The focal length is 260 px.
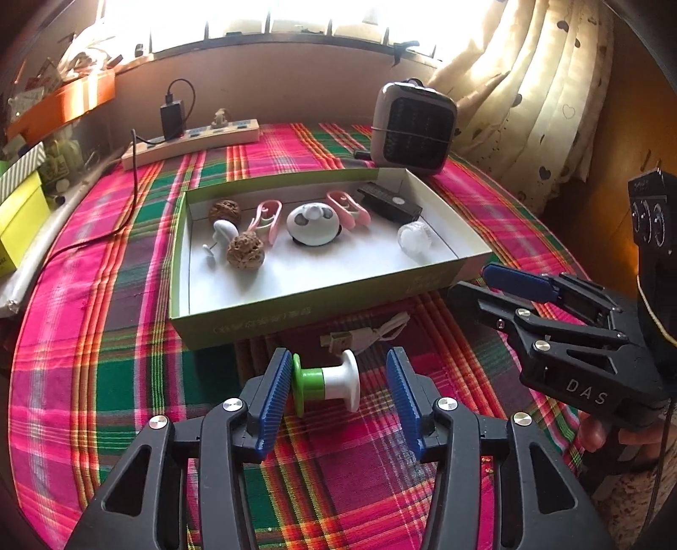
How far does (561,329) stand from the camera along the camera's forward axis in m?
0.084

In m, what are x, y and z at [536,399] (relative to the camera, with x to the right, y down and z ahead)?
(0.156, 0.088, 0.147)

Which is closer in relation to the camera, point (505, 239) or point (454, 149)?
point (505, 239)

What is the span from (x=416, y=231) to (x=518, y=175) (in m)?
0.769

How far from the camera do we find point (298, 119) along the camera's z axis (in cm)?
51.4

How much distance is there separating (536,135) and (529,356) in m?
0.861

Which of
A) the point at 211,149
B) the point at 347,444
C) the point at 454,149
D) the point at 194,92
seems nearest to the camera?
the point at 347,444

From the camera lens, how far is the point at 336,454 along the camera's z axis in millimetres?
119

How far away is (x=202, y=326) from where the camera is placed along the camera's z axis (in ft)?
0.419

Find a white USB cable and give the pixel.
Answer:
[368,334]

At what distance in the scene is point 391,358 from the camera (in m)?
0.110

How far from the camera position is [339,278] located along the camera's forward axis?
0.197 meters

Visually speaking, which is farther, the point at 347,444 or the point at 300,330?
the point at 300,330

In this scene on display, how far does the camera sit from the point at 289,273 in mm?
193

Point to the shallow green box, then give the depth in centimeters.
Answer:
[296, 315], 15.3 centimeters

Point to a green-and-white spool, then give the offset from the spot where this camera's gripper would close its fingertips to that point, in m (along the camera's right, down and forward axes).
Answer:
(326, 383), offset (-0.005, 0.011, -0.012)

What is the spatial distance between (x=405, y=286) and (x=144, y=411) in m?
0.191

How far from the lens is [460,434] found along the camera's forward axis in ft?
0.197

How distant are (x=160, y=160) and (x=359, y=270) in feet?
1.290

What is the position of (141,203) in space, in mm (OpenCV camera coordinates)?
(-240, -103, 239)
